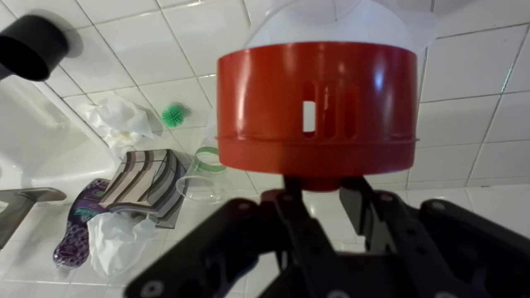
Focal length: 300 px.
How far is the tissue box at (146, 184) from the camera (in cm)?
62.8
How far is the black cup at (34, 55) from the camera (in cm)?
42.0
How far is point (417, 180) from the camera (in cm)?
62.7
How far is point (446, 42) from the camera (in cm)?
39.6
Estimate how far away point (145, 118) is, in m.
0.562
